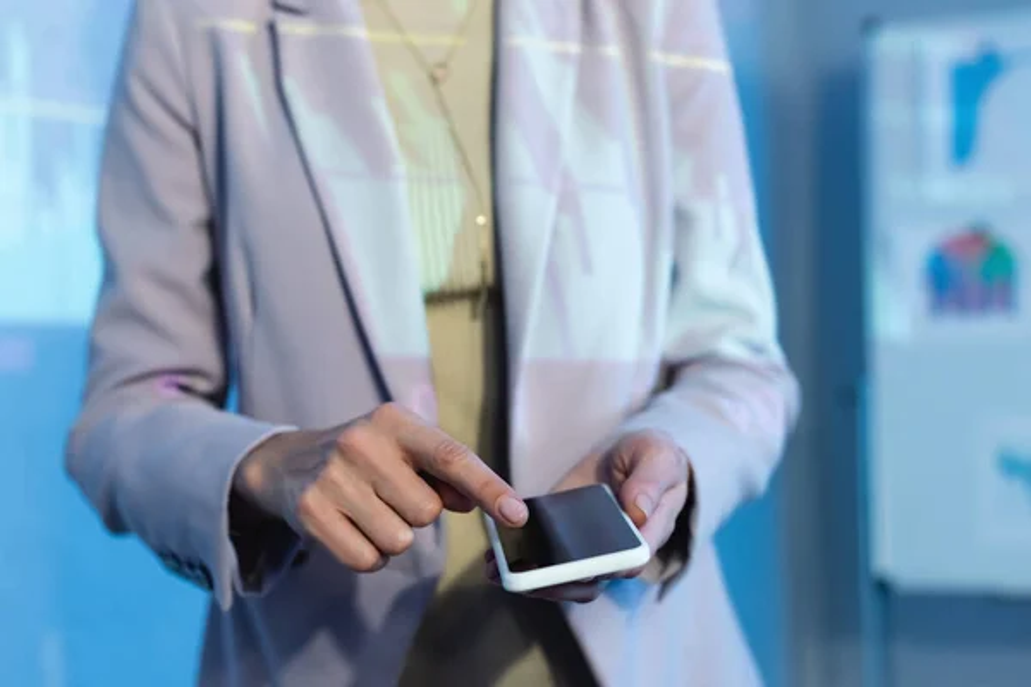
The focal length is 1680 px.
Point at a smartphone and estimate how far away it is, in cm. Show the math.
Pixel: (567, 540)
Opposite edges: (495, 553), (636, 528)
Apparent size = sqrt((636 - 495)^2 + (553 - 528)^2) = 143 px
Real size: about 7.8 cm
Distance = focal length * real size / apparent size = 1680 * 7.8 / 143 = 91.6 cm
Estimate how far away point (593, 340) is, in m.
1.096
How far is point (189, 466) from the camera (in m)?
0.994
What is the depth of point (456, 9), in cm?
116.1
